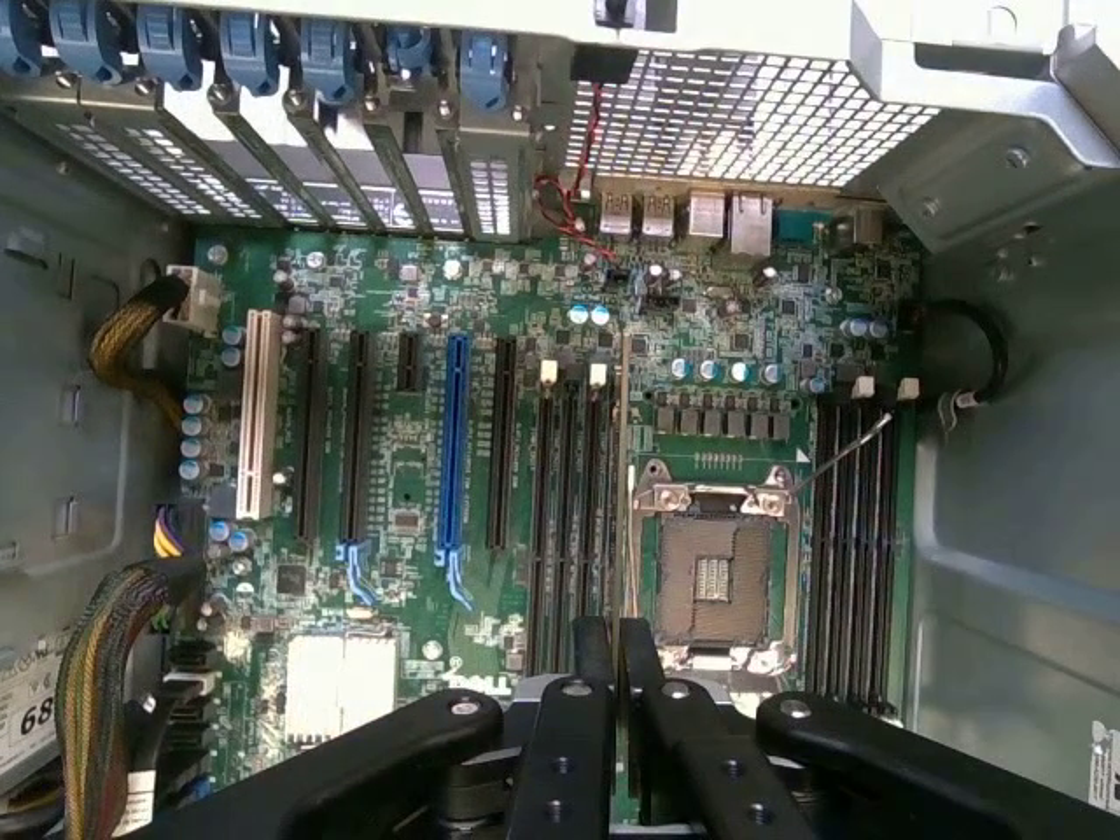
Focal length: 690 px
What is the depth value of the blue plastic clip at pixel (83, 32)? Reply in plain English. Somewhere near 17.0 centimetres.
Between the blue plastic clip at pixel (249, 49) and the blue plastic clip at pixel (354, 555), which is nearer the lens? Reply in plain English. the blue plastic clip at pixel (249, 49)
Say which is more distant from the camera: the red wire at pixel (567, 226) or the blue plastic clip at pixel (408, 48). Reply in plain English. The red wire lies farther out.
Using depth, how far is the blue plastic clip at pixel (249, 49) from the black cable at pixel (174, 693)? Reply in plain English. Looks like 23.6 centimetres.
